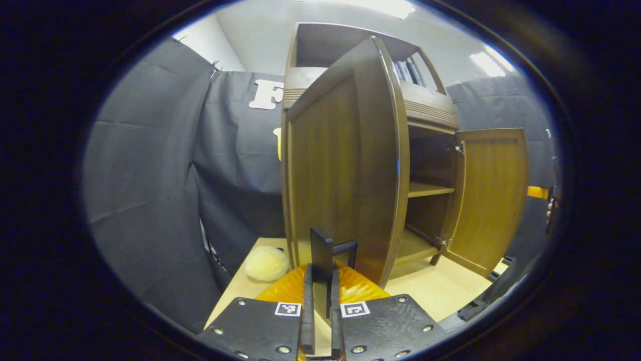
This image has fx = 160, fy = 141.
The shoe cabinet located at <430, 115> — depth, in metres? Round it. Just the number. 0.38
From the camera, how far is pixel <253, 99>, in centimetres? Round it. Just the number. 91
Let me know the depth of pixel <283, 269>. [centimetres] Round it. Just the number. 51
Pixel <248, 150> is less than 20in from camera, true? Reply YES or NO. NO
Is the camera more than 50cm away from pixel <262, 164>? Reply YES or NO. YES
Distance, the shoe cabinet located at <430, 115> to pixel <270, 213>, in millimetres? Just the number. 968
